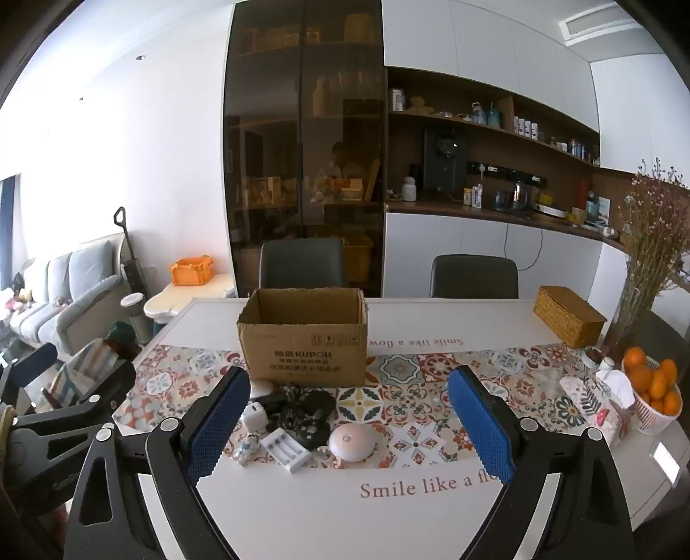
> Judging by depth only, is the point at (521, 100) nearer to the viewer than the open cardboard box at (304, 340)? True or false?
False.
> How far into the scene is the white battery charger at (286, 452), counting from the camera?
Depth: 36.2 cm.
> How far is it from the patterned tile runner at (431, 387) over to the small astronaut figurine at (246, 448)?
Best guess: 36.8 cm.
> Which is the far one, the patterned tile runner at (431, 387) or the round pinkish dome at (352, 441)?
The patterned tile runner lies farther out.
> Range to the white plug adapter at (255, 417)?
Depth: 39.1 cm.
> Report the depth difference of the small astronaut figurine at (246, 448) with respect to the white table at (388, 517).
7.7 cm farther.
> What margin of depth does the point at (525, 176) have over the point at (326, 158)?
The point at (525, 176) sits 18.9 cm further back.
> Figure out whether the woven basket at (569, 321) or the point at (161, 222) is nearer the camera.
The woven basket at (569, 321), I think.
